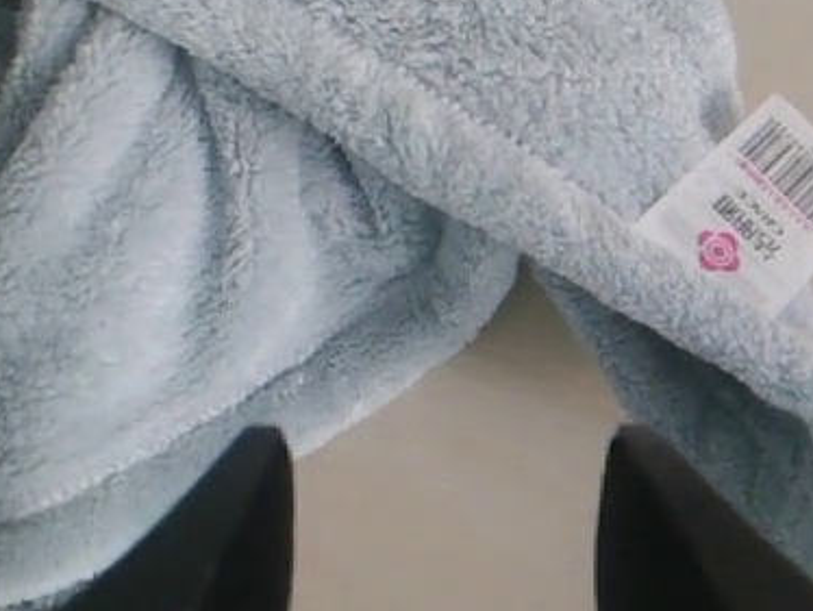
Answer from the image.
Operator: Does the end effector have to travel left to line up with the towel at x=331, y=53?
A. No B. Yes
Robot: B. Yes
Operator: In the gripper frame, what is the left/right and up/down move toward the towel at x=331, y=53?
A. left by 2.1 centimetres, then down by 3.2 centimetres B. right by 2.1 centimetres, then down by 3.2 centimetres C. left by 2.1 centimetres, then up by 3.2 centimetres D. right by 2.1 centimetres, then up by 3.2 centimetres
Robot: C. left by 2.1 centimetres, then up by 3.2 centimetres
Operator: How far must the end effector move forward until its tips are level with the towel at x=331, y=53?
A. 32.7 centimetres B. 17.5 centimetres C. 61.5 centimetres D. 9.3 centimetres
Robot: D. 9.3 centimetres
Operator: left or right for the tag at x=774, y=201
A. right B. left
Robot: A. right
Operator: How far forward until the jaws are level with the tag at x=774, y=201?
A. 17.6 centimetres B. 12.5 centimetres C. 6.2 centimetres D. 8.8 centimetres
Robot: D. 8.8 centimetres
